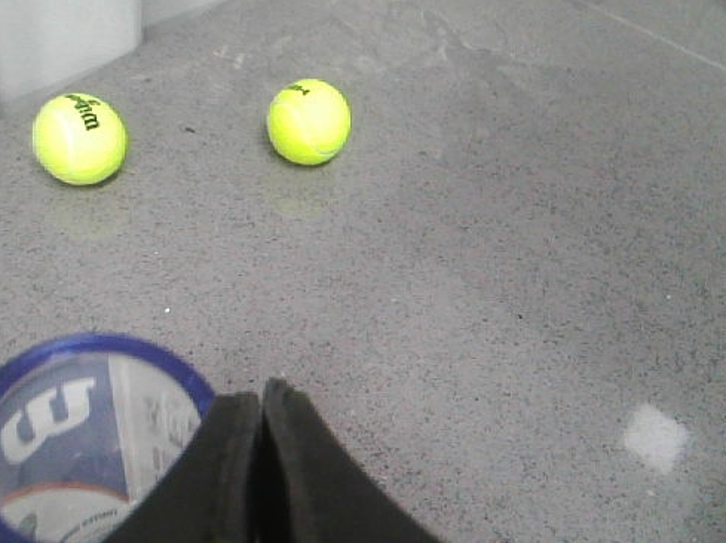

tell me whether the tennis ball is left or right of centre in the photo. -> Left
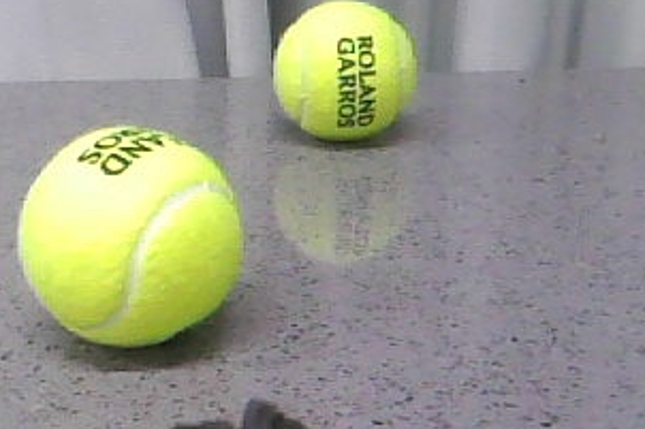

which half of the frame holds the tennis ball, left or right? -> Left
